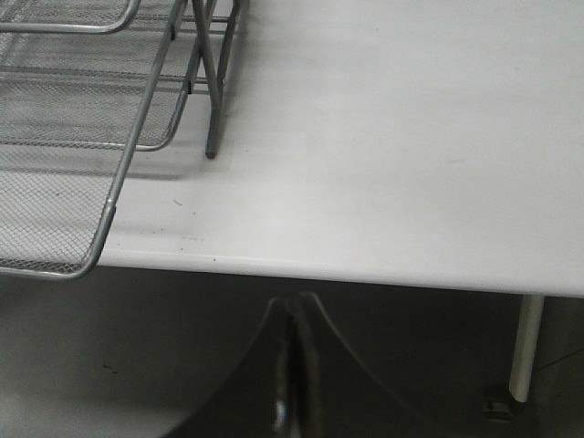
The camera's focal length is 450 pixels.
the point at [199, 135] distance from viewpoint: 47.2 cm
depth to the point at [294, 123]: 47.7 cm
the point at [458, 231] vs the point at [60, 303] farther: the point at [60, 303]
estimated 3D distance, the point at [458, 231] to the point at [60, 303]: 103.8 cm
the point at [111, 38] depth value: 52.9 cm
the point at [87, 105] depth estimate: 48.2 cm
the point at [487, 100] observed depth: 48.2 cm
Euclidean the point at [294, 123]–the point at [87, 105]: 22.2 cm
